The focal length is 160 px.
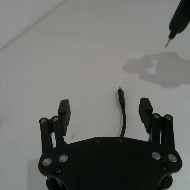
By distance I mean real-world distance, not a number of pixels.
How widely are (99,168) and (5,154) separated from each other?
0.222 metres

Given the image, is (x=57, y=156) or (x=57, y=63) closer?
(x=57, y=156)

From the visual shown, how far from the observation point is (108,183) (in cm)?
9.2

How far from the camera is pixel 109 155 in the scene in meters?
0.108

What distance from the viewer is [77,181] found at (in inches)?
3.72

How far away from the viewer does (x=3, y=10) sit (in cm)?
47.4

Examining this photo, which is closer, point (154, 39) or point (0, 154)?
point (0, 154)

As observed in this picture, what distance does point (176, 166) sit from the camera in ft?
0.324

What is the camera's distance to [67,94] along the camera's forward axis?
1.019 ft

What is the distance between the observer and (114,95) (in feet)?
0.958

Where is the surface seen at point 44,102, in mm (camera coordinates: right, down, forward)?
(-97, 15, 306)

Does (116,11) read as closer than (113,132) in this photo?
No

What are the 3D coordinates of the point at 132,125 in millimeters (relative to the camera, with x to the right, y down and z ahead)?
(61, 48, 251)

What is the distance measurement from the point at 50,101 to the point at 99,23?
0.993 feet

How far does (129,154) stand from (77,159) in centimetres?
3.6

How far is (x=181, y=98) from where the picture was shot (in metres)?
0.266

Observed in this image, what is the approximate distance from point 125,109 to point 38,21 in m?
0.454
